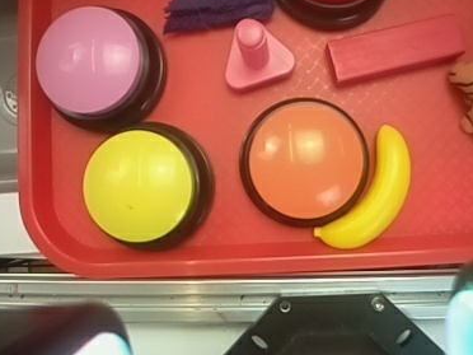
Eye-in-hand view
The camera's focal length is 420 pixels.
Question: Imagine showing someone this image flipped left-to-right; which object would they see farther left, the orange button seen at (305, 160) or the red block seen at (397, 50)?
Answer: the red block

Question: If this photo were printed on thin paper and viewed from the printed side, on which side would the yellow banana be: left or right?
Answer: right

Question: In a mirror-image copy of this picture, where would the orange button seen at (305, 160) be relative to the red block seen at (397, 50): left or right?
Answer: right

